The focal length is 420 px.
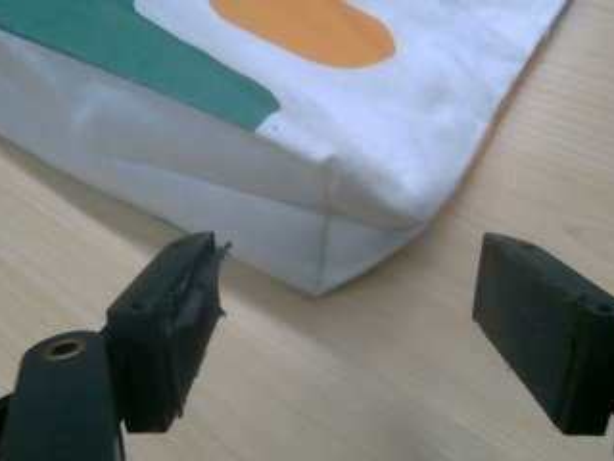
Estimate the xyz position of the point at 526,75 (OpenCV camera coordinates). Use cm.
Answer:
(13.5, -9.5, 25.4)

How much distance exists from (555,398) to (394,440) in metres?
0.083

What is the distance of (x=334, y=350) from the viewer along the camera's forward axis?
16.3 centimetres

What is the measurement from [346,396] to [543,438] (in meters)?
0.069

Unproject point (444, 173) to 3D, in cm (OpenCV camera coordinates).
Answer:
(6.1, -2.5, 18.5)

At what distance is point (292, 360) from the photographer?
0.162 m

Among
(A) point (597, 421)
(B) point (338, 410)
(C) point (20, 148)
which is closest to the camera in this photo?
(A) point (597, 421)

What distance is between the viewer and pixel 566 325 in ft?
0.237

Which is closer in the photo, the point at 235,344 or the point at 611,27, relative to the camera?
the point at 235,344

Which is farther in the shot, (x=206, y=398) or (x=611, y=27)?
(x=611, y=27)

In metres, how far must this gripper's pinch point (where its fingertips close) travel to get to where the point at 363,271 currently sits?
0.066

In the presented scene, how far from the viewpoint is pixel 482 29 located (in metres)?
0.269

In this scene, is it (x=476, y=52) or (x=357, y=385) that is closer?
(x=357, y=385)

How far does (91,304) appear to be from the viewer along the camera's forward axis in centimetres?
18.0

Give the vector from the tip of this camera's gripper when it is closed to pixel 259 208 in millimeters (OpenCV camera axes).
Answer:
(-28, -18, 58)

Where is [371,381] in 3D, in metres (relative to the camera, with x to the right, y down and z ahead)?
(0.024, 0.057, 0.156)

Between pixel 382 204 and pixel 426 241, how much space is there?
0.041 metres

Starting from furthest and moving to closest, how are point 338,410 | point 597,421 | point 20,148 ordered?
point 20,148 > point 338,410 > point 597,421

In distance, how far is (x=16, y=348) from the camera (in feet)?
0.555

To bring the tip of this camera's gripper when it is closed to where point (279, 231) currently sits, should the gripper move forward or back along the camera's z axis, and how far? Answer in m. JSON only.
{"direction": "forward", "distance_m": 0.058}

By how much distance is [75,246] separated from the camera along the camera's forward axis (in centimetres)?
19.7

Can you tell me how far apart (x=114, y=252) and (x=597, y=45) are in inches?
12.48

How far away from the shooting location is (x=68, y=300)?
18.1cm

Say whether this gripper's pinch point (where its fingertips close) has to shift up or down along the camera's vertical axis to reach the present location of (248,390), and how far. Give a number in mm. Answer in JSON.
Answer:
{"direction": "down", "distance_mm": 52}

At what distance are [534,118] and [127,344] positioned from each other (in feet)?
0.790

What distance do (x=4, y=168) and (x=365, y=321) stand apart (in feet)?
0.702

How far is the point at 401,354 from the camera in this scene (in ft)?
0.528
